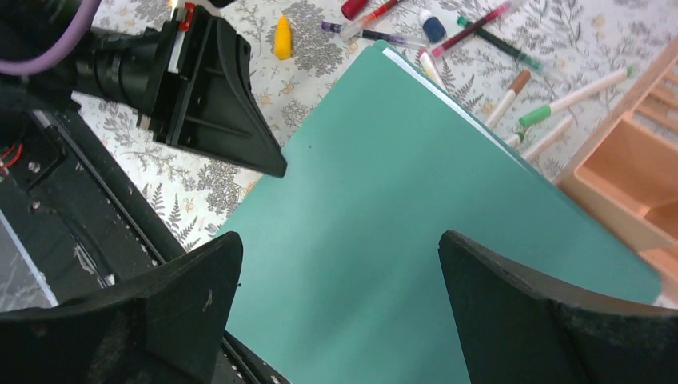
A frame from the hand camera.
**Question:** Give the depth of the yellow bottle relative to the camera. Tell me briefly.
**Answer:** 0.443 metres.

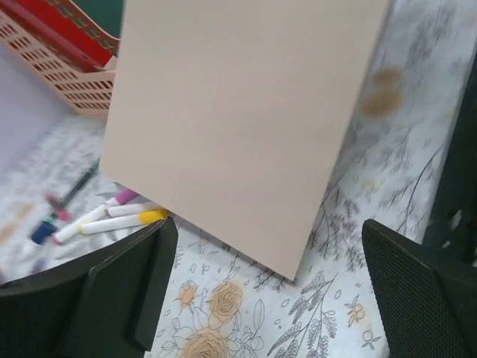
**Question:** Give the depth of the tan board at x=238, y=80 relative to the camera. Tell me briefly.
**Answer:** 0.238 metres.

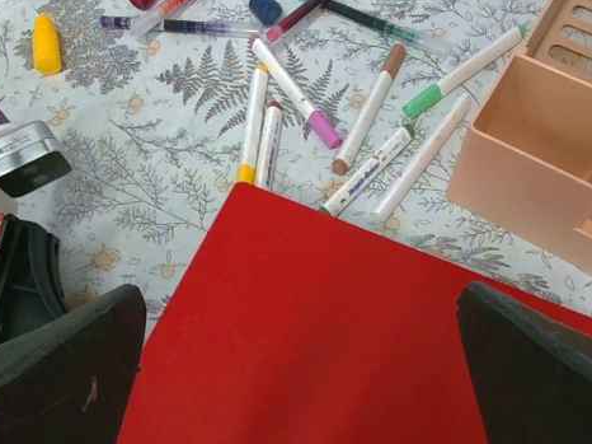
**Question:** Give the depth of the yellow bottle at x=46, y=36 relative to the camera. Tell me briefly.
**Answer:** 0.457 metres.

